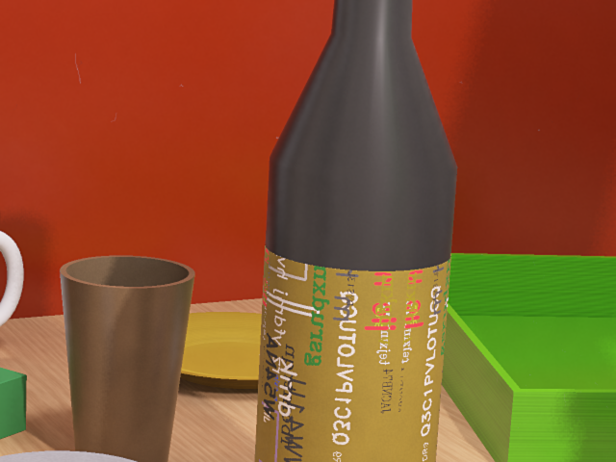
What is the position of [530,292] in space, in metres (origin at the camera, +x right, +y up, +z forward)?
(0.158, -0.043, 1.117)

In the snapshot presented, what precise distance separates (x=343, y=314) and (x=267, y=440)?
6.8cm

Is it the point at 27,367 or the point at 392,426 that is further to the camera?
the point at 27,367

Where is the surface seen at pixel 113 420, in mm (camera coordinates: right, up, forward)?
(-96, -94, 780)

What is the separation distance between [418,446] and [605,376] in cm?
38.1

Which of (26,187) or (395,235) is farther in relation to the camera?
(26,187)

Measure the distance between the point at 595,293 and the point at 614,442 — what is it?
31.5cm

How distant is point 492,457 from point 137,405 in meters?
0.197

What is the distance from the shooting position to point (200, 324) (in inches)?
40.33

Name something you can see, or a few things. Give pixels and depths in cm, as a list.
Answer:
- cup (125, 351): 76.9 cm

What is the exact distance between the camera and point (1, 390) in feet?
2.708

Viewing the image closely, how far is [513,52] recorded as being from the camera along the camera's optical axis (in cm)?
119.9

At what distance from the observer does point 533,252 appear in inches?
49.18

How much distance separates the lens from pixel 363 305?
0.610 metres

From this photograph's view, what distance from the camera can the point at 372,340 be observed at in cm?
61.3

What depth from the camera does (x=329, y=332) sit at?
614 millimetres

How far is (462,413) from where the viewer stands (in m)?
0.911

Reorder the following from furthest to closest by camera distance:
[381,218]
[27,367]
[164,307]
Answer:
[27,367]
[164,307]
[381,218]
